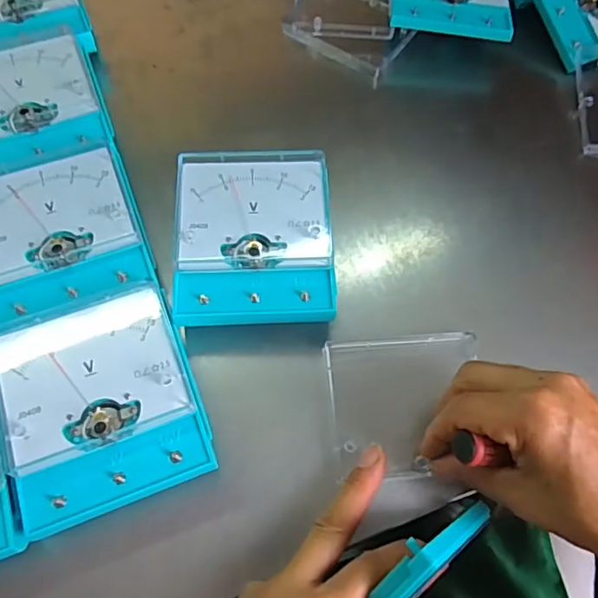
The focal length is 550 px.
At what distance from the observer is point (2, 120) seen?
378 millimetres

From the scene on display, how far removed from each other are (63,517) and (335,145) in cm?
31.0

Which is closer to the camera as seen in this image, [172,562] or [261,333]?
[172,562]

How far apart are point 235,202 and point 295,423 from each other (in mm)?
145

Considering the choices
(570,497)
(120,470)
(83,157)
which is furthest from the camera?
(83,157)

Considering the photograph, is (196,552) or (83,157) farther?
(83,157)

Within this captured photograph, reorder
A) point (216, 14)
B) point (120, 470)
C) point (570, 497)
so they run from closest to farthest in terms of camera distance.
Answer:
point (570, 497) < point (120, 470) < point (216, 14)

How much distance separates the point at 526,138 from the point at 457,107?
6.1 centimetres

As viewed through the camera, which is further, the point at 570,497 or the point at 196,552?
the point at 196,552

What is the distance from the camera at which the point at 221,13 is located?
1.565ft

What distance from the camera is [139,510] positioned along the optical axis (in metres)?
0.304

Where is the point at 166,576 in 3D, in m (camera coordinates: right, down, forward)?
(-0.069, 0.145, 0.284)

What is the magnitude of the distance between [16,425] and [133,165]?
0.662 feet

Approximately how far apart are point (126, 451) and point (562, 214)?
1.115ft

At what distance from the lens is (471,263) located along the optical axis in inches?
14.99

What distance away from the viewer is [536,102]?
0.456 meters

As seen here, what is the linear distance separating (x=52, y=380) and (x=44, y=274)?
71 millimetres

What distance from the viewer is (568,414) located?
0.777 feet

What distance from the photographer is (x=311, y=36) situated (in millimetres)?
456

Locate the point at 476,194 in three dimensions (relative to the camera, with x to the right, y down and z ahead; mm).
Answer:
(131, -77, 404)

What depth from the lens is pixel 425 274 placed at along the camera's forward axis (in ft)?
1.231

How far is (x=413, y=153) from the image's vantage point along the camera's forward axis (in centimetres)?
42.0

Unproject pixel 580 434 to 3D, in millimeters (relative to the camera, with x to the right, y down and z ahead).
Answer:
(121, 58, 235)
